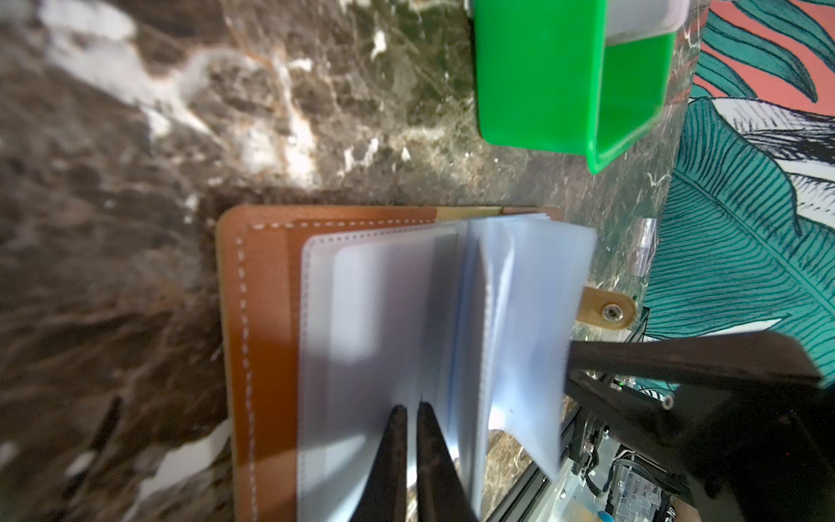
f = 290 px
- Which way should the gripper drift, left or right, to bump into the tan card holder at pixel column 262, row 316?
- left
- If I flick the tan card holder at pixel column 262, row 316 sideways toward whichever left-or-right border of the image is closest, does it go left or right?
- left
